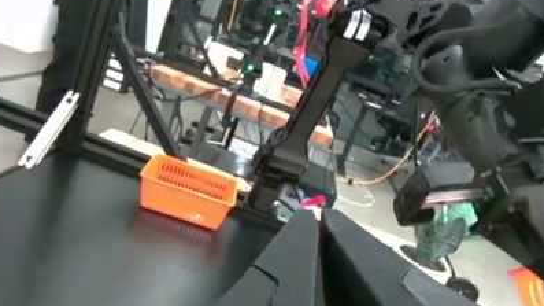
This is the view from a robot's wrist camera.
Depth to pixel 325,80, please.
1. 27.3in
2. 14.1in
1
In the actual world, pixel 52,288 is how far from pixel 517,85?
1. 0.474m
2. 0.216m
1
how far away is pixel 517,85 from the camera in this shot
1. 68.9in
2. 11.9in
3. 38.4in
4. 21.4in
2
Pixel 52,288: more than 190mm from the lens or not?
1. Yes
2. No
1
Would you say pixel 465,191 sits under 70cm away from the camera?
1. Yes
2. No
1
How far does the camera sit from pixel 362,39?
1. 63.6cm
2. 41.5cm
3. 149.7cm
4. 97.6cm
1
